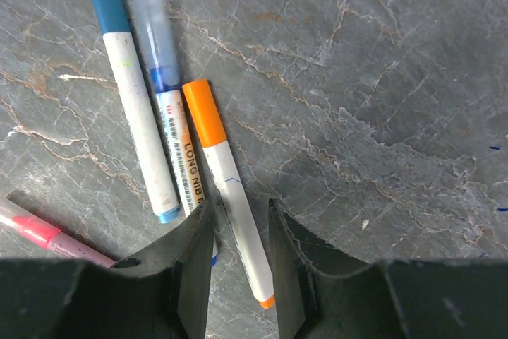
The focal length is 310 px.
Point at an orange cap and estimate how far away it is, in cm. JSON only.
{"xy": [197, 90], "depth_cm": 13.8}
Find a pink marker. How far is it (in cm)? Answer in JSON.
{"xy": [2, 210], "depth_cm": 16.6}
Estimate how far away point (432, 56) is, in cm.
13.1
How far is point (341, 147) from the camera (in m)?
0.15
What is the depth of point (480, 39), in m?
0.13
